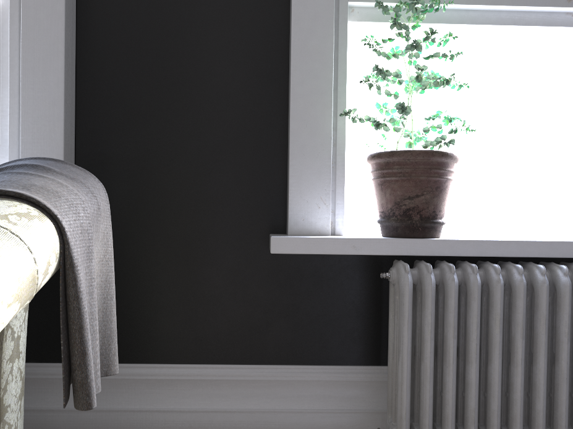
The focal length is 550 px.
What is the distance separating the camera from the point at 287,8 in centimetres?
243

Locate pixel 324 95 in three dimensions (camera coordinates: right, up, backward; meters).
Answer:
(0.16, 0.49, -2.30)

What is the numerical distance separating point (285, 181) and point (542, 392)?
4.34 ft

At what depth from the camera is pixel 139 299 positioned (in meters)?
2.40

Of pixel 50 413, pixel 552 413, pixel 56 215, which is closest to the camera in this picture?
pixel 56 215

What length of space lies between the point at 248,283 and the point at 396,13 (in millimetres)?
1277

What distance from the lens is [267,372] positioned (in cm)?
241

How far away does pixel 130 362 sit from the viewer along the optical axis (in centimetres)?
240

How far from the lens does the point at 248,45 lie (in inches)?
95.5

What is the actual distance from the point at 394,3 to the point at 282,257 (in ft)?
3.89

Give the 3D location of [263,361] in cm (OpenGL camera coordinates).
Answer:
(-10, -66, -243)

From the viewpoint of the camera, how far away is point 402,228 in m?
2.18

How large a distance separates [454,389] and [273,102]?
54.9 inches

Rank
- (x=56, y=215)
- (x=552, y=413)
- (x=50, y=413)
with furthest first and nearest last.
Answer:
(x=50, y=413)
(x=552, y=413)
(x=56, y=215)

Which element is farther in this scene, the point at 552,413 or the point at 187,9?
the point at 187,9

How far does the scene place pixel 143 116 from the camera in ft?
7.88

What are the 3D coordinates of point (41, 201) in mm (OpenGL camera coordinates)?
(-481, 25, -1069)

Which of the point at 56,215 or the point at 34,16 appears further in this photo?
the point at 34,16

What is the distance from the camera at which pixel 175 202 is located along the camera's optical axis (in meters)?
2.41

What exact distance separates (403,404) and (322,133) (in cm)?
112

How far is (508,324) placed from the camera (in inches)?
86.0

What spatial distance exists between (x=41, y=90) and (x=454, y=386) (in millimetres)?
2024
